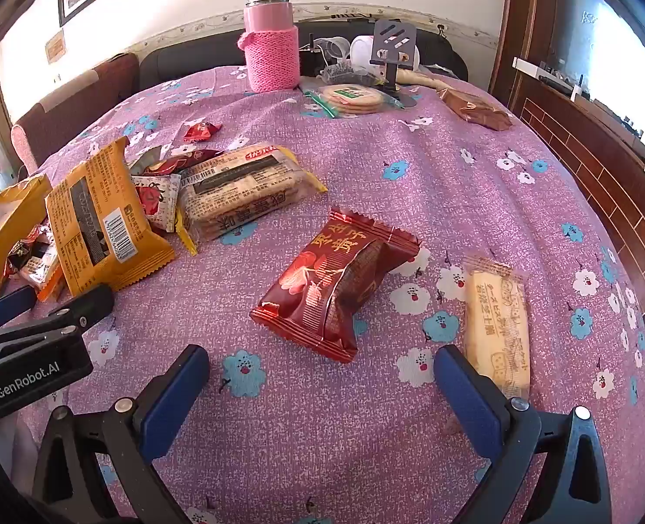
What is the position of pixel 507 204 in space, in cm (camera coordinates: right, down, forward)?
(14.5, -4.7, 17.1)

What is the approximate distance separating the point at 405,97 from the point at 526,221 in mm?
269

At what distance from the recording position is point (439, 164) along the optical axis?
206 mm

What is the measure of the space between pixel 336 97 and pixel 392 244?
0.24 m

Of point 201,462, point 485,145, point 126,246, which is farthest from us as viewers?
point 485,145

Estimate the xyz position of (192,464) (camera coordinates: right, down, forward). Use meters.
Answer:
(-0.054, 0.084, 0.079)

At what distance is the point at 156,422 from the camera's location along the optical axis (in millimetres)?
58

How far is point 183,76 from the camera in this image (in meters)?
1.09

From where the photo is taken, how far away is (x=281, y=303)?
0.11 meters

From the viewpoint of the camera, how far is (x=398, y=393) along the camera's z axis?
10.2 cm

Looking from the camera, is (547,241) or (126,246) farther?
(547,241)

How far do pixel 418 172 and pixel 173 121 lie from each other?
1.010 ft

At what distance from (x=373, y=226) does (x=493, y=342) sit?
82 mm

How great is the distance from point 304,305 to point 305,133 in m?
0.20

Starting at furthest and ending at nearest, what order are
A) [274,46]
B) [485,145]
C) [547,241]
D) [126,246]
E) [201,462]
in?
[274,46] > [485,145] > [547,241] > [126,246] > [201,462]

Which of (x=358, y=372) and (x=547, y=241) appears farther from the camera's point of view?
(x=547, y=241)

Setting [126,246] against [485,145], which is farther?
[485,145]

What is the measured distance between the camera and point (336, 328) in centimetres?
9.5

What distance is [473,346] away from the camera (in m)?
0.11

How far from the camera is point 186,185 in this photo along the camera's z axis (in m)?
0.16

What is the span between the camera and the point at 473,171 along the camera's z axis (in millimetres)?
200

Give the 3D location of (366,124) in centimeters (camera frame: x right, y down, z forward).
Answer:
(4.5, -14.0, 24.6)

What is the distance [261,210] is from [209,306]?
0.07 meters
